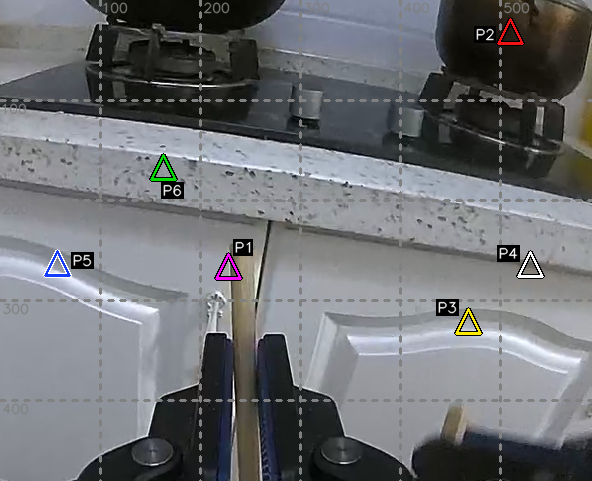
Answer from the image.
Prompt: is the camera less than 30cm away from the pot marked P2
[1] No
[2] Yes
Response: 1

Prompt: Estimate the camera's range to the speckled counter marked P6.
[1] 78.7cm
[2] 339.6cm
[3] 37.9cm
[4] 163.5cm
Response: 3

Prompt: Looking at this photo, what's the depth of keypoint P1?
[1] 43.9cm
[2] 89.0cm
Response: 1

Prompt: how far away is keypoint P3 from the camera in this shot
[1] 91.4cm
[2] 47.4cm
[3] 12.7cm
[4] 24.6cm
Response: 2

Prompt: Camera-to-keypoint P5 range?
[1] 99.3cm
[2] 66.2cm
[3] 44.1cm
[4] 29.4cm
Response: 3

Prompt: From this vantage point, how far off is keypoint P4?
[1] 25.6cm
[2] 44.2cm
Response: 2

